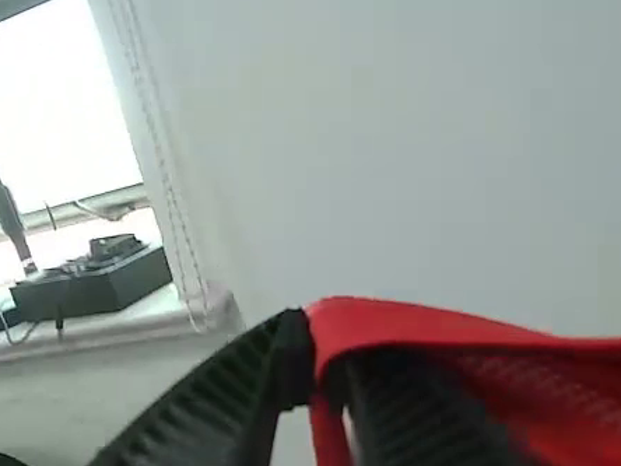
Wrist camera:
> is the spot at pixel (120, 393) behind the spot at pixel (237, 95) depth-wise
Yes
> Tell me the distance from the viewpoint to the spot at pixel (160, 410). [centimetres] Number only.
10.1
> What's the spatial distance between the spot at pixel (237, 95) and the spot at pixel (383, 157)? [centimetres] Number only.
14.8
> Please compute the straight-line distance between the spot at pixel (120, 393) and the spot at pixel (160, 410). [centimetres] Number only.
68.5
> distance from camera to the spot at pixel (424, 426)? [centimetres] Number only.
9.8
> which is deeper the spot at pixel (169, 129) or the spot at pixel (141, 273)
spot at pixel (141, 273)
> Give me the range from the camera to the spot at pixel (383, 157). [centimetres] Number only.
56.2
